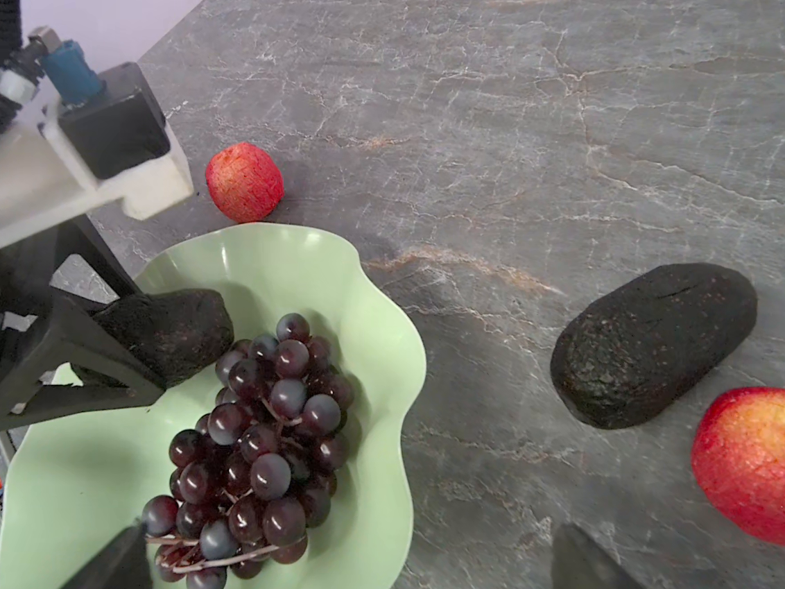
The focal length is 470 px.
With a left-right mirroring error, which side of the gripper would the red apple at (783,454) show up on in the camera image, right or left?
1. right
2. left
2
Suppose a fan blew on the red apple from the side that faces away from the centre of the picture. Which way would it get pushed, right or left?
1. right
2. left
2
